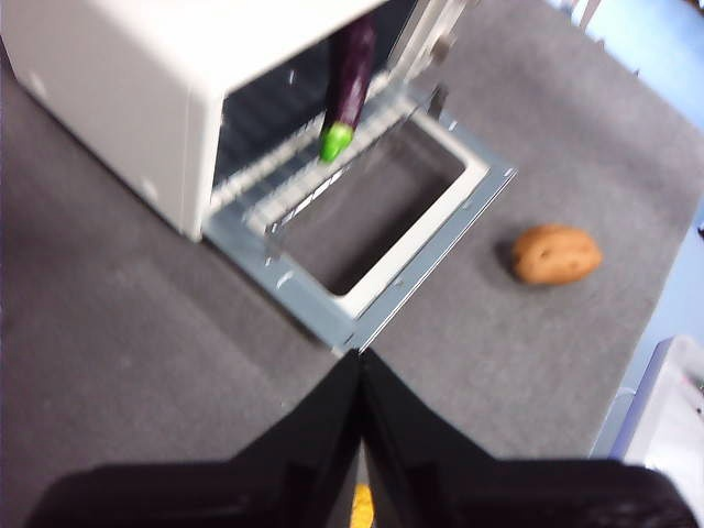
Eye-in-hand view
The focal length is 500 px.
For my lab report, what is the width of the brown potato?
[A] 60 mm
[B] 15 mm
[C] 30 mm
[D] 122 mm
[A] 60 mm
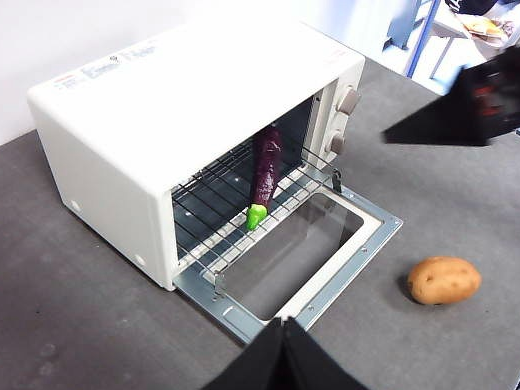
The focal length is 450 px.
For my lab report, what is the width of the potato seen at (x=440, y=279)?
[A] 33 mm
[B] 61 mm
[B] 61 mm
